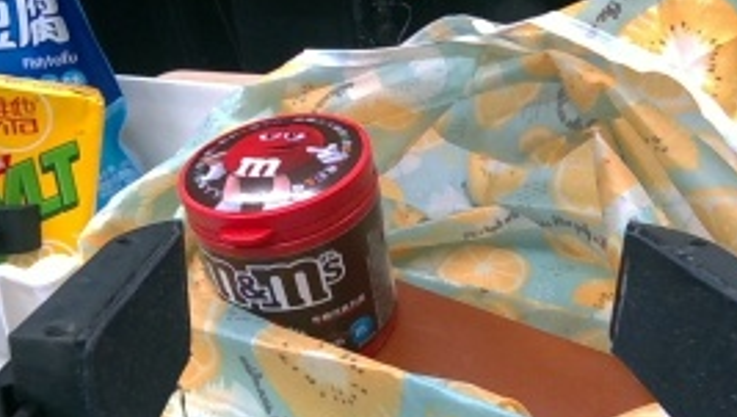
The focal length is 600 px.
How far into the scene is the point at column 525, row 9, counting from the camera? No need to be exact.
2.13 m

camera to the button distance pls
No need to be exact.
I don't see any button in this image.

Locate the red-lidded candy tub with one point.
column 293, row 225

